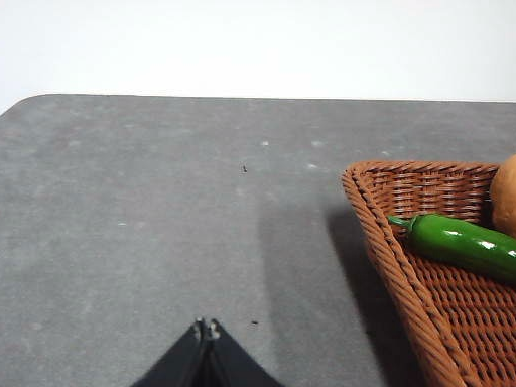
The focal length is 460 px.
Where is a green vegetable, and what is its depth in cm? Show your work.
Pixel: (466, 245)
Edges: (450, 265), (464, 221)
Span in the image = sqrt((464 - 450)^2 + (265 - 221)^2) = 46 px
Real span: about 3.2 cm
Distance from the camera = focal length * real span / span in the image = 460 * 3.2 / 46 = 32.0 cm
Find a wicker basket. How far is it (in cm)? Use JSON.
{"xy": [400, 273], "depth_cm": 24.4}
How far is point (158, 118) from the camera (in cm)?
64.7
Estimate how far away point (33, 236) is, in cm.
38.4
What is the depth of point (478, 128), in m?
0.620
